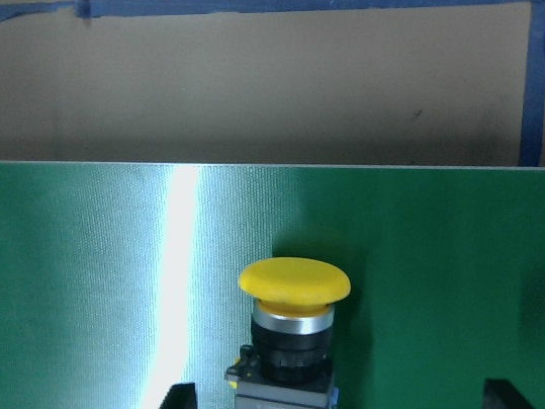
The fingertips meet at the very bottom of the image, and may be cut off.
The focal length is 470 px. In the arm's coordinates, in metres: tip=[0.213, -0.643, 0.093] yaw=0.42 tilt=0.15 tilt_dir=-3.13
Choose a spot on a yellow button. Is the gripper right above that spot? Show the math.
Yellow button: at (290, 285)
Spot straight below the gripper: (339, 380)
Gap right in the image ≈ -0.015 m
Gap up in the image ≈ 0.036 m
Image right, in the arm's axes = (cos(yaw), sin(yaw)) = (cos(0.42), sin(0.42)) = (0.913, 0.408)
Image up, in the arm's axes = (-sin(yaw), cos(yaw)) = (-0.408, 0.913)
Move = gap right × image right + gap up × image up = -0.015 × (0.913, 0.408) + 0.036 × (-0.408, 0.913) = (-0.028, 0.027) m
Target = tip + move = (0.213, -0.643) + (-0.028, 0.027) = (0.185, -0.616) m
Distance to move = √((-0.028)² + 0.027²) = 0.039 m
Lined up (within 0.02 m)? 0.039 ≥ 0.02, so no
